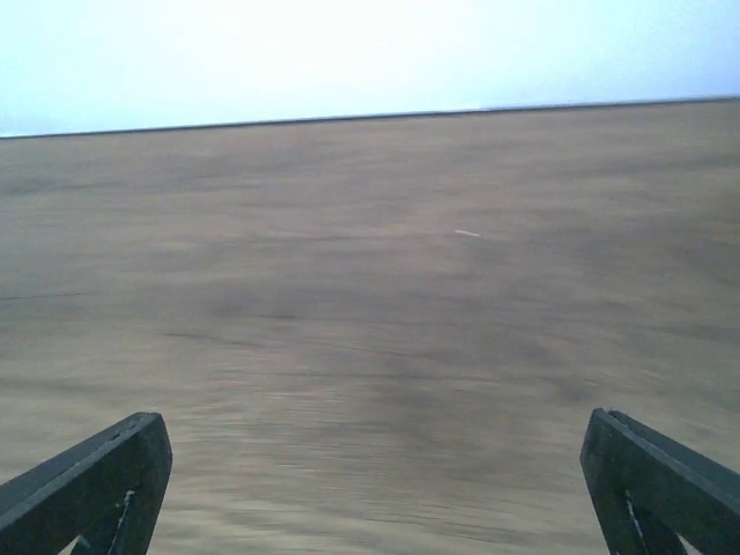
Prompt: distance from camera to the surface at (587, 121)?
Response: I'd say 0.437 m.

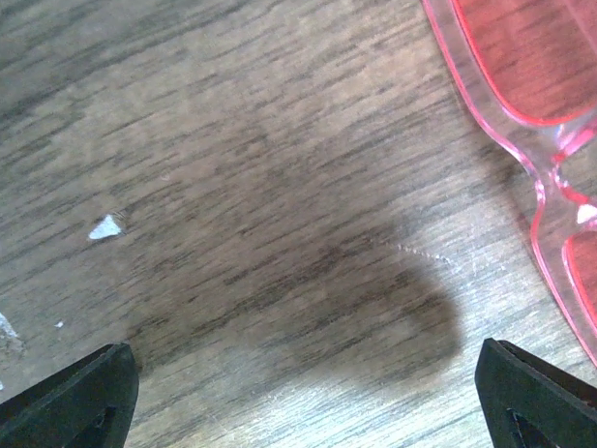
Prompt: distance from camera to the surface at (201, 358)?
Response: I'd say 0.101 m.

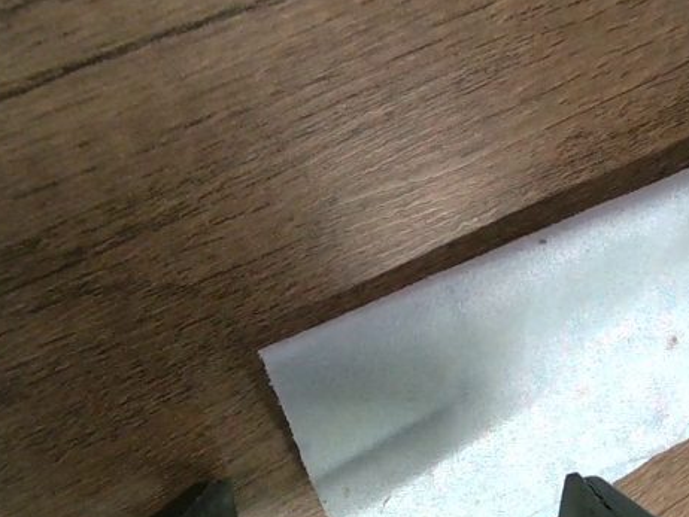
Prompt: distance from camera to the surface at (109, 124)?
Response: I'd say 0.077 m.

